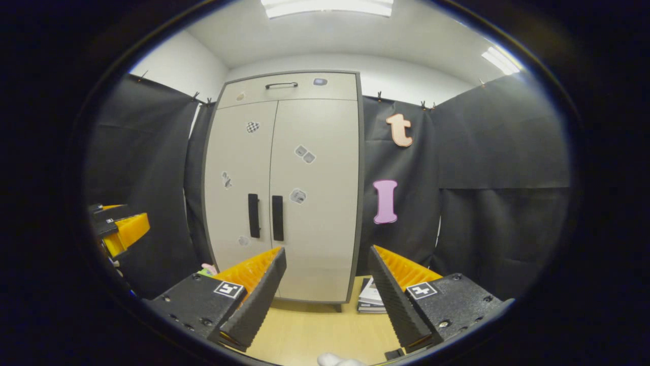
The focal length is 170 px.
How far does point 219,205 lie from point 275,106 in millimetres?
391

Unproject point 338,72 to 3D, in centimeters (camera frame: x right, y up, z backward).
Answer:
(4.5, 44.9, -43.1)

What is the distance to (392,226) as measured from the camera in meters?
0.963

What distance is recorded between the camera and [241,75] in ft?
3.169

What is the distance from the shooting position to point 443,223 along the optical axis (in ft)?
3.009

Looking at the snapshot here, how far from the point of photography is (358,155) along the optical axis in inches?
16.87

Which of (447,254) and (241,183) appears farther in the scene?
(447,254)

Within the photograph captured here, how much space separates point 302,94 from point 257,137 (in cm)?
20.8

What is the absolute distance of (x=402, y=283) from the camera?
0.257 ft

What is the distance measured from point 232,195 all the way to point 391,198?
33.91 inches

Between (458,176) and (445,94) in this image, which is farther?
(445,94)

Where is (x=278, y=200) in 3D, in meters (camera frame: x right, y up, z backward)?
(-0.123, -0.038, -0.405)

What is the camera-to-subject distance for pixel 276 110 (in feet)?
1.407

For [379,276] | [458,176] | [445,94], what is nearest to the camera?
[379,276]

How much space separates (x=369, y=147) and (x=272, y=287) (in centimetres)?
99.8

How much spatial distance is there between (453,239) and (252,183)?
3.953ft

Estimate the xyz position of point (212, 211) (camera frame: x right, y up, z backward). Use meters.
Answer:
(-0.365, -0.090, -0.425)

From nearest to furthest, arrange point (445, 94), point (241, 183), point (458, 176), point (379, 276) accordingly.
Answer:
point (379, 276) < point (241, 183) < point (458, 176) < point (445, 94)

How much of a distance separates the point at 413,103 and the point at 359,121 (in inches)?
39.31

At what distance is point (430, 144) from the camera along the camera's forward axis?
3.198 feet

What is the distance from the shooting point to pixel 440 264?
85.5cm

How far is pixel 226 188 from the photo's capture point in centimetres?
42.3

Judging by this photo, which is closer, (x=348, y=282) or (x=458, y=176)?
(x=348, y=282)
